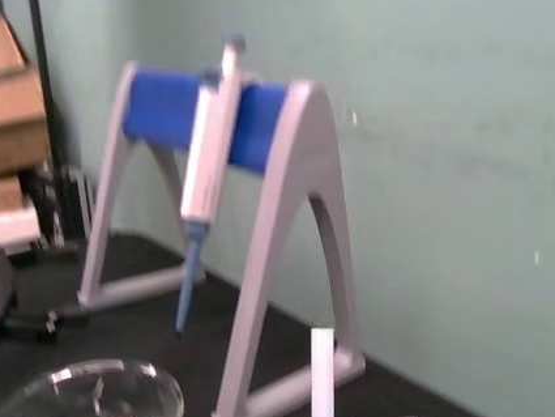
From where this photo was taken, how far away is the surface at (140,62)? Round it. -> 1.3 m
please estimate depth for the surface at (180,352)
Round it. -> 0.5 m
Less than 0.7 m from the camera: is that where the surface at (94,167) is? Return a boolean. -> false
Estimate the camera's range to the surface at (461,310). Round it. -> 0.7 m
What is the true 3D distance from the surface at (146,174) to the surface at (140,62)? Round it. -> 0.3 m
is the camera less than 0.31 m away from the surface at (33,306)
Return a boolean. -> false
